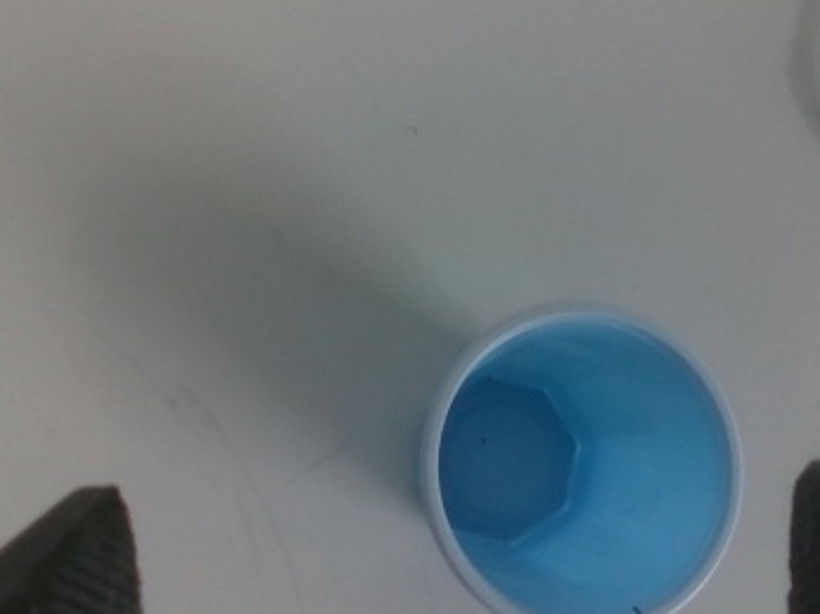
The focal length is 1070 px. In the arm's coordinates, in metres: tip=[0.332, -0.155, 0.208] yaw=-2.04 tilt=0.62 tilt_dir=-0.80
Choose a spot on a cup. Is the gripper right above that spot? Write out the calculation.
Cup: at (581, 458)
Going straight down, the gripper lands at: (317, 523)
Gap right in the picture ~ 0.071 m
Gap up in the picture ~ 0.015 m
Picture right, in the arm's axes = (cos(yaw), sin(yaw)) = (cos(-2.04), sin(-2.04)) = (-0.452, -0.892)
Picture up, in the arm's axes = (-sin(yaw), cos(yaw)) = (0.892, -0.452)
Move = gap right * picture right + gap up * picture up = 0.071 * (-0.452, -0.892) + 0.015 * (0.892, -0.452) = (-0.019, -0.070) m
Target = tip + move = (0.332, -0.155) + (-0.019, -0.070) = (0.313, -0.225) m
Distance to move = sqrt((-0.019)**2 + (-0.070)**2) = 0.073 m
Lined up (within 0.02 m)? 0.073 >= 0.02, so no
